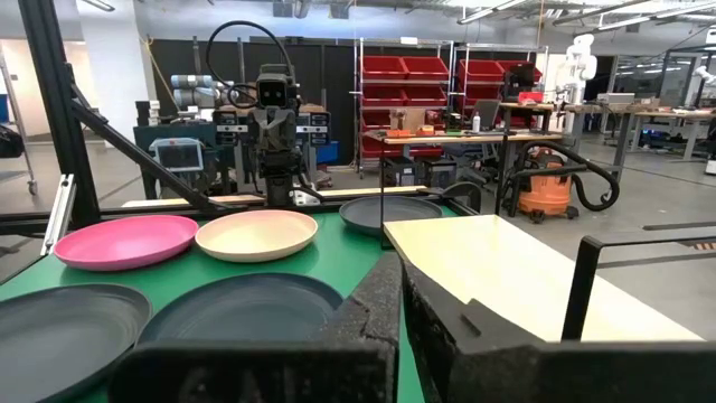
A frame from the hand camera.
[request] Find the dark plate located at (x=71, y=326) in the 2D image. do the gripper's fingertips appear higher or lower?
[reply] In the 2D image, the gripper's fingertips appear higher than the dark plate located at (x=71, y=326).
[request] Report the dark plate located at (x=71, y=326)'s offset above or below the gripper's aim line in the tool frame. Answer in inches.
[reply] Go 7.4 inches down.
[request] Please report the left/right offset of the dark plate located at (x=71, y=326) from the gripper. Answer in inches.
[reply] That's 12.0 inches left.
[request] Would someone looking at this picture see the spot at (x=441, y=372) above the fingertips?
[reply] No.
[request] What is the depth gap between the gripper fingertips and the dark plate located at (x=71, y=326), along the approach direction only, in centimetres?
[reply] 20.1 centimetres in the pointing direction.
